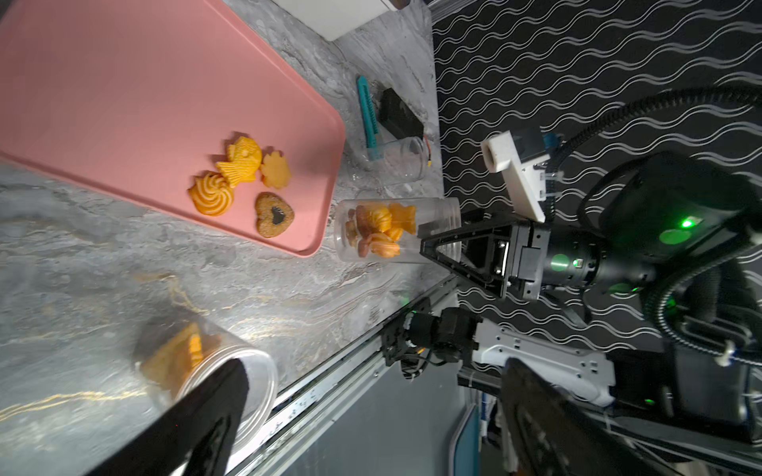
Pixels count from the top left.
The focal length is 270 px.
Of two statements, 'the swirl is left of the centre' and 'the swirl is right of the centre', which is false, the second or the first?
Answer:
the second
Suppose the swirl moved straight down the image without any sideways drift. Would it end up in the right half of the frame?
Answer:
no
Which edge of the photo, left or right, is the pink tray @ x=133, y=83 farther from?
Answer:
right
